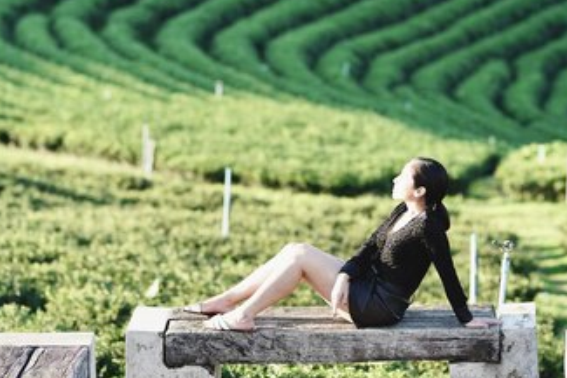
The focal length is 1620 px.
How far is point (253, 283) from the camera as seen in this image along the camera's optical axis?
33.5 feet

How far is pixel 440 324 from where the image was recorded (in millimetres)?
10177

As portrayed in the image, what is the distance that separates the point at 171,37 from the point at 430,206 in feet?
128

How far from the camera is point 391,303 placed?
1002 centimetres

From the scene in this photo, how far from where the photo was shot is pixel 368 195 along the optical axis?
30021mm

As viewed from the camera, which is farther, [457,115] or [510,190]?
[457,115]

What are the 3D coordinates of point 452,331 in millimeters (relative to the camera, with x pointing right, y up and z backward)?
(1042, -880, -10021)

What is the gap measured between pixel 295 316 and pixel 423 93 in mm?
36840

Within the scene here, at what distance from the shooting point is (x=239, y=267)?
19335 millimetres

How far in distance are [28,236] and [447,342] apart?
11.0 m

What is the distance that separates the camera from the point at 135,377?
1045 centimetres

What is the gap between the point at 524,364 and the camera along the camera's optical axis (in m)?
10.5

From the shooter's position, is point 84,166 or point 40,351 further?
point 84,166

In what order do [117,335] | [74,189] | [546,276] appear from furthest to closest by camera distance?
1. [74,189]
2. [546,276]
3. [117,335]

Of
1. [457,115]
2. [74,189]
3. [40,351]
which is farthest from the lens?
[457,115]

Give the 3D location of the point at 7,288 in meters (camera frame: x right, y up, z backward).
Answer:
(-2.77, -1.00, -16.40)

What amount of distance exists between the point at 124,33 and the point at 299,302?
3111 centimetres

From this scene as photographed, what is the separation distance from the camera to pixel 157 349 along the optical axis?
33.8 feet

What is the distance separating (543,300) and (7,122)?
1840cm

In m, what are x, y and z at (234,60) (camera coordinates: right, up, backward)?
(-1.41, 3.72, -46.71)

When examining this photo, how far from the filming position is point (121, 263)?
1848 cm

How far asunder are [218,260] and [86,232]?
2.33 metres

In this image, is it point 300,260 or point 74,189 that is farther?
point 74,189
